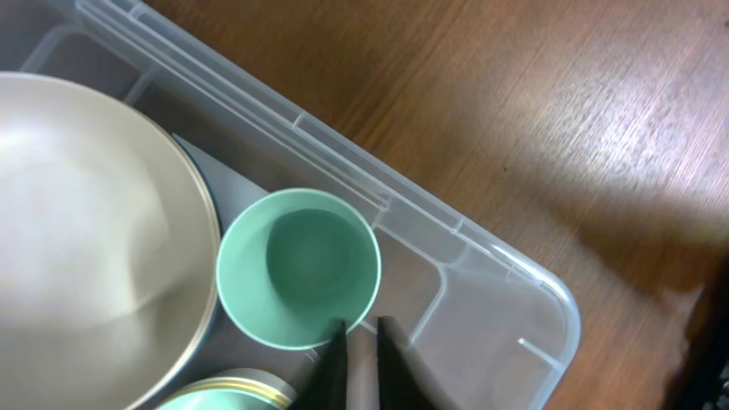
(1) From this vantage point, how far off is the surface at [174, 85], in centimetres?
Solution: 28.1cm
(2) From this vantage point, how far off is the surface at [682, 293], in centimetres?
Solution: 30.4cm
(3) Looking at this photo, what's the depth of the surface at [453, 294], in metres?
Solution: 0.290m
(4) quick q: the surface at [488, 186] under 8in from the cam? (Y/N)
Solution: N
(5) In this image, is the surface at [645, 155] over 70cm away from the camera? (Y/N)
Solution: N
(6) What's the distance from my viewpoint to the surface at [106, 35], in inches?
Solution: 10.9in
